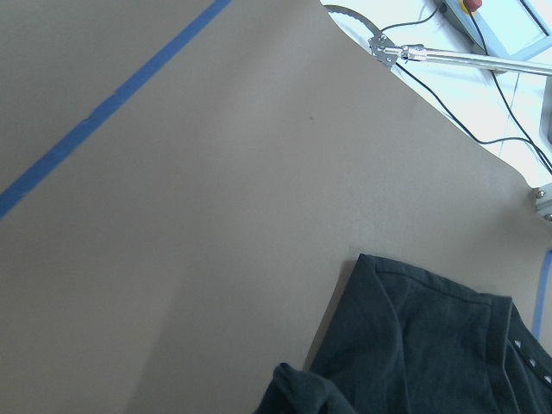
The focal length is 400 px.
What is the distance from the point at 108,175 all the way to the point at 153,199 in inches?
1.23

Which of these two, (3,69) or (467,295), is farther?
(467,295)

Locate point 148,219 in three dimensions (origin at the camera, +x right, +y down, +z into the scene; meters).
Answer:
(-0.081, 0.007, 0.256)

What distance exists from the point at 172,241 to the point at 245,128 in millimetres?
107

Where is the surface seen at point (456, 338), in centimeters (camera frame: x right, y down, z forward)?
(14.5, 10.4, 32.3)

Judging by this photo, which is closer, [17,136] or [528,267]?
[17,136]

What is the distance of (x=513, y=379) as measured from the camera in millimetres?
331

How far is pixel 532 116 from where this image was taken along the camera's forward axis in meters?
0.690

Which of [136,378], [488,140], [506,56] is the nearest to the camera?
[136,378]

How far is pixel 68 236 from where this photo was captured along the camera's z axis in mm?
233

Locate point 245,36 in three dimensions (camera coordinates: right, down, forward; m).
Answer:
(-0.026, -0.147, 0.342)

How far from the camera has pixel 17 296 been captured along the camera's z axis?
21.3 centimetres

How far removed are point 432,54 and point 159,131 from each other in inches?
17.86

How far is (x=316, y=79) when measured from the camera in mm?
359

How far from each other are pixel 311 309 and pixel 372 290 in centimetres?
4.8

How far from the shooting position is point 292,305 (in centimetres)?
27.7

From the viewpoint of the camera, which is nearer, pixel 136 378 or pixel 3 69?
pixel 136 378

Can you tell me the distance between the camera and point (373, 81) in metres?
0.390

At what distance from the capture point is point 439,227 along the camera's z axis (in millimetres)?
359

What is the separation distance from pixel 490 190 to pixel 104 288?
0.366 meters

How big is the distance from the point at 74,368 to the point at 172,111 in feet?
0.578

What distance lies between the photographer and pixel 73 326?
0.219 metres

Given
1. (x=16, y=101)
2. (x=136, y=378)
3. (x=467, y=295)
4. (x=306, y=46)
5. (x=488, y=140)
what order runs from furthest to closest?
(x=488, y=140) → (x=306, y=46) → (x=467, y=295) → (x=16, y=101) → (x=136, y=378)
